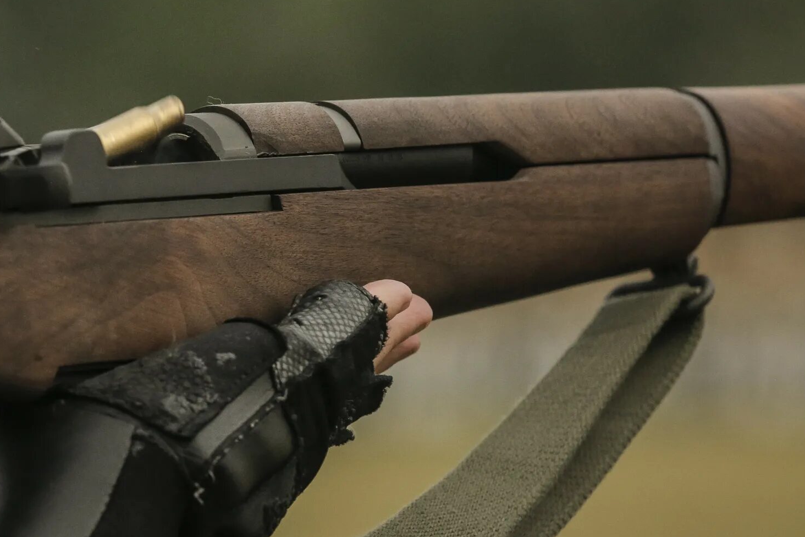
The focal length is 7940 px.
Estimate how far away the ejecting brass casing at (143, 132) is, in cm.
204.8
